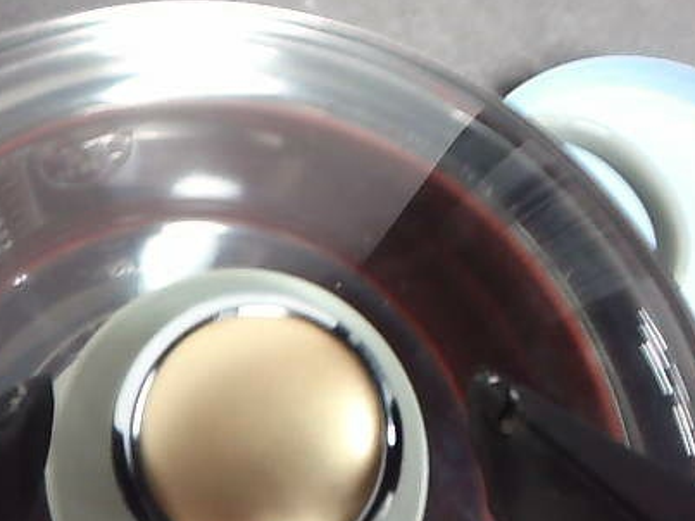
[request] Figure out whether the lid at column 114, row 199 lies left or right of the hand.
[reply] Left.
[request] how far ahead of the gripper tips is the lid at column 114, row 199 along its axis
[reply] 102 mm.
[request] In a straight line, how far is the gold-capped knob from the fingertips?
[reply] 5 mm.
